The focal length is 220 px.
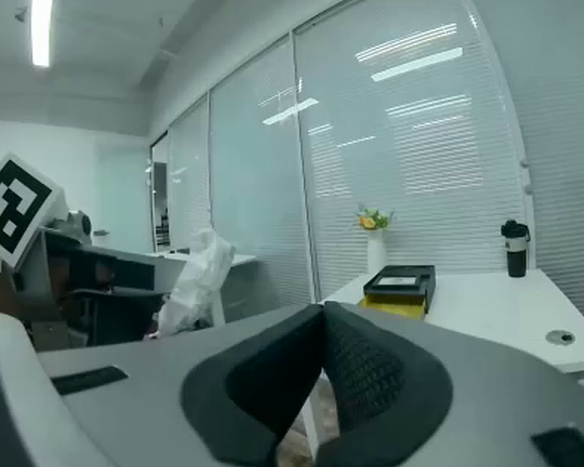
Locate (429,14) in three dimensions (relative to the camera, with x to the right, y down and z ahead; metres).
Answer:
(0.655, -1.079, 0.648)

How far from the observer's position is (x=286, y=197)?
4.542 ft

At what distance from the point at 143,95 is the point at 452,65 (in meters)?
4.316

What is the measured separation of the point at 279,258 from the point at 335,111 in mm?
976

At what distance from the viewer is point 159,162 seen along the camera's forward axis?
3062mm

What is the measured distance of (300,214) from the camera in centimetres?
133.3

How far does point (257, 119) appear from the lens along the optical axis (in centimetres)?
149.1

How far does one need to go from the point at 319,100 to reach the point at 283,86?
0.335 m

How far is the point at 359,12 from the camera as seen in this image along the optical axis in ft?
2.875

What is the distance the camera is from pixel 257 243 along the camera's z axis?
64.03 inches

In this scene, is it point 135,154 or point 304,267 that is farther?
point 135,154

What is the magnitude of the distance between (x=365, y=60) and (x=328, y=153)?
563 mm

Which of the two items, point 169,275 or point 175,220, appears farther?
point 175,220

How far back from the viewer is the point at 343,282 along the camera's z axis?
121.0cm

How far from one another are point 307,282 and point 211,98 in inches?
74.01

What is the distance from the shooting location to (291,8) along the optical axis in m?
1.170

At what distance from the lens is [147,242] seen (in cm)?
329.8

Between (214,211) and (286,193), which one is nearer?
(286,193)

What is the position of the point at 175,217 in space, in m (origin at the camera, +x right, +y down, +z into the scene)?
(-1.357, -0.155, 2.535)

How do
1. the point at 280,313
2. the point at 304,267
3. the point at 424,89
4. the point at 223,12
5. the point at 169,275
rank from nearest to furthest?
1. the point at 280,313
2. the point at 169,275
3. the point at 424,89
4. the point at 304,267
5. the point at 223,12

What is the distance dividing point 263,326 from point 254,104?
1.741 m

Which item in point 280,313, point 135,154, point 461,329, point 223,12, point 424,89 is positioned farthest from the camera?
point 135,154

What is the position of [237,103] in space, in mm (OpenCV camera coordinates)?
(-472, -1035, 1625)
